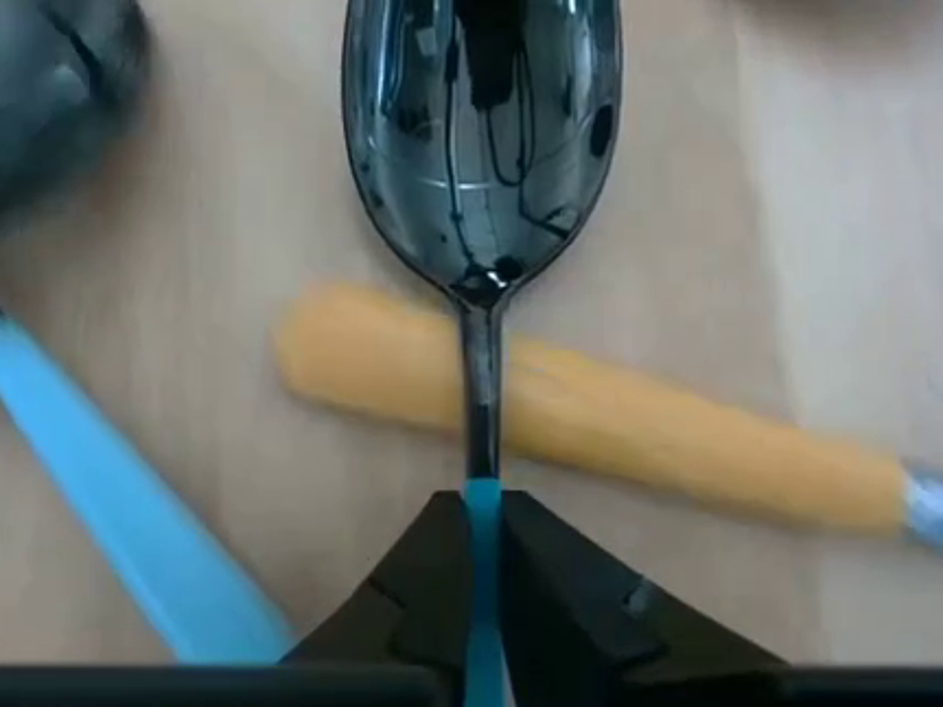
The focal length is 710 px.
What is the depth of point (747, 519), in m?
0.110
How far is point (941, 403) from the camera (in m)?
0.114
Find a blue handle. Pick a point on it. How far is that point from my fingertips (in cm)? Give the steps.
Where the fingertips would meet: pixel (476, 517), depth ≈ 10.9 cm
Blue handle: pixel (208, 609), depth ≈ 9.8 cm
Ahead = object depth - fingertip depth = 9.8 - 10.9 = -1.1 cm
Right of the fingertips ≈ -3.8 cm
Down from the fingertips ≈ 1.1 cm
Distance = √(ahead² + right² + down²) = √((-1.1)² + (-3.8)² + 1.1²) = 4.1 cm
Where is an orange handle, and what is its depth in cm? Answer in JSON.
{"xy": [596, 416], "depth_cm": 10.5}
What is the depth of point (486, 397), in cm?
10.4
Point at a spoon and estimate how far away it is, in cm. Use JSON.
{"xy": [480, 77], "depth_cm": 10.2}
